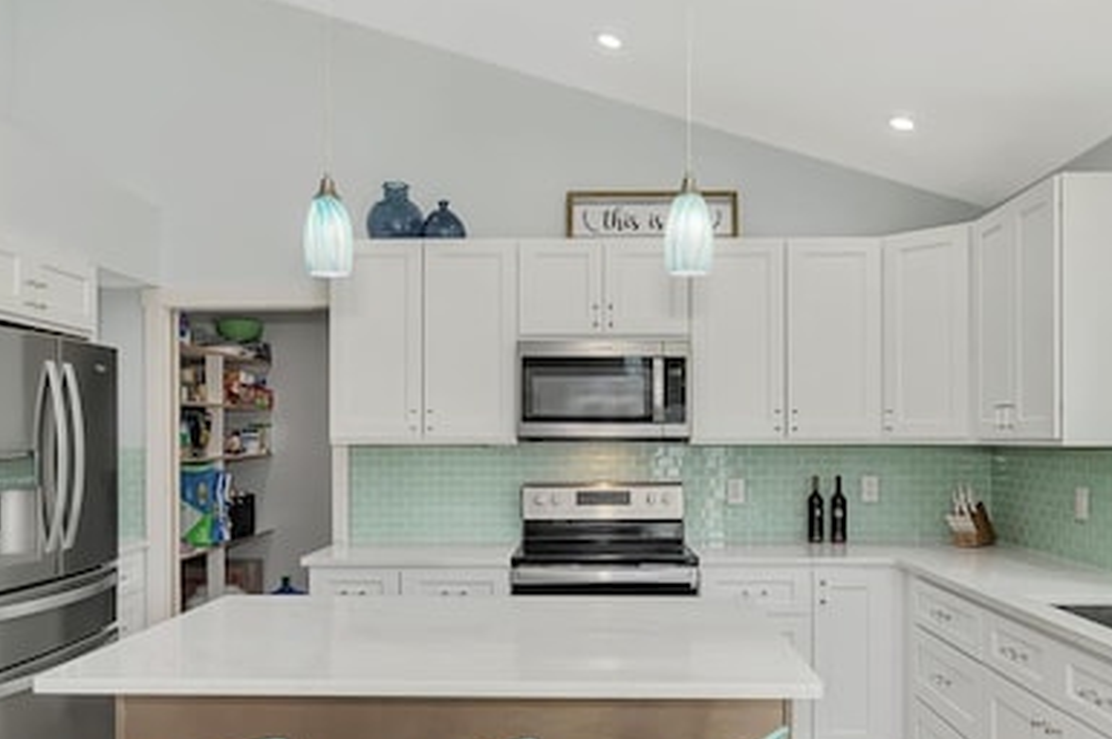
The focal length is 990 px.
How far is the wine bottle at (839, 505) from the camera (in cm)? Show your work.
Edge pixels: (838, 474), (838, 544)
True span: about 32.1 cm
Apparent span = 544 - 474 = 70 px
Depth = focal length * true span / apparent span = 990 * 32.1 / 70 = 454.0 cm
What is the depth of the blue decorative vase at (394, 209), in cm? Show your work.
Edge pixels: (365, 217), (424, 217)
True span: about 25.7 cm
Apparent span = 424 - 365 = 59 px
Depth = focal length * true span / apparent span = 990 * 25.7 / 59 = 431.2 cm
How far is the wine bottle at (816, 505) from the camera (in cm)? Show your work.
Edge pixels: (815, 475), (815, 543)
True span: about 31.3 cm
Apparent span = 543 - 475 = 68 px
Depth = focal length * true span / apparent span = 990 * 31.3 / 68 = 455.7 cm
